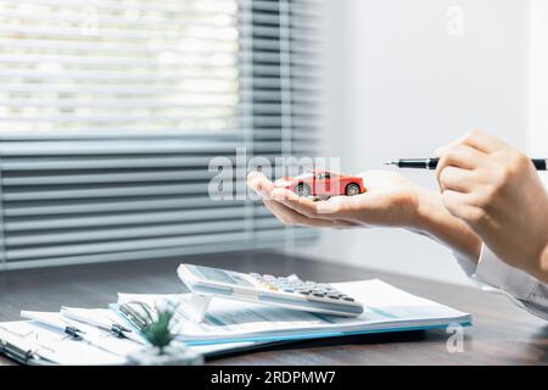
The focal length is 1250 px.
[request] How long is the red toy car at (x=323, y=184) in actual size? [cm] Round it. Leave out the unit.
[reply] 8
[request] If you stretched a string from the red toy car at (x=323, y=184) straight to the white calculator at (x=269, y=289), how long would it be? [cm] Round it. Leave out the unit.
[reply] 12
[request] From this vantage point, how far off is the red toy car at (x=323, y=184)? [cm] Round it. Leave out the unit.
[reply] 107
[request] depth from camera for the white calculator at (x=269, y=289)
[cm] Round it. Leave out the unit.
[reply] 99
